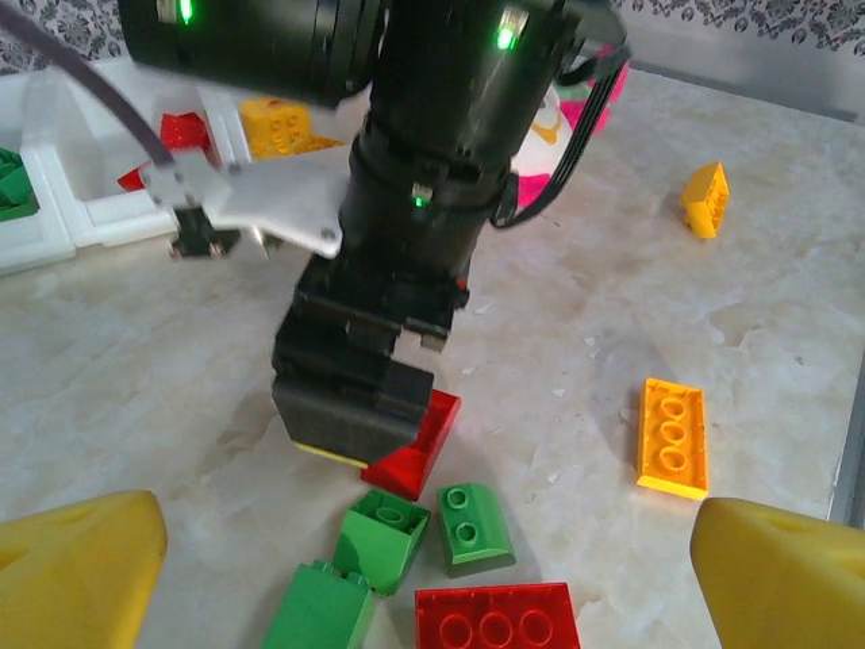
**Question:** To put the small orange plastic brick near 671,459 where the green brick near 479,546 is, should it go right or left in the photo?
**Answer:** left

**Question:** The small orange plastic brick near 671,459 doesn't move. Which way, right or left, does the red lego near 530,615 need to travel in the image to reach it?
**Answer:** right

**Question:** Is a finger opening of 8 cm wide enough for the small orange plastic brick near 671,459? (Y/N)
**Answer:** Y

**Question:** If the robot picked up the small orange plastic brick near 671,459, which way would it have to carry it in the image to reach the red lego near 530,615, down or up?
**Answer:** down

